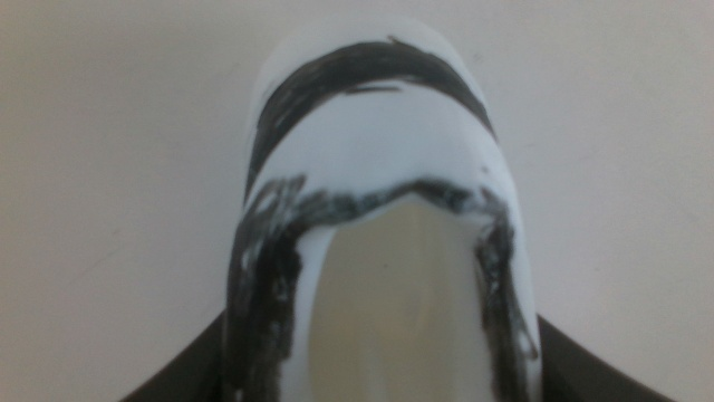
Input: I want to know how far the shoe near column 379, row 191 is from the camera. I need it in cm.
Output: 8.4 cm
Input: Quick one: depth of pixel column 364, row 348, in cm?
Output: 9.6 cm
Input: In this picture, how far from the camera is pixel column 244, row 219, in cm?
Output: 8.7 cm
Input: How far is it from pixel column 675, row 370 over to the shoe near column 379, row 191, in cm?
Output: 14.3 cm
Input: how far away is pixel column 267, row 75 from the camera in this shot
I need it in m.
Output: 0.127 m
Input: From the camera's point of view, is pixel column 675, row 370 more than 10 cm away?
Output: yes
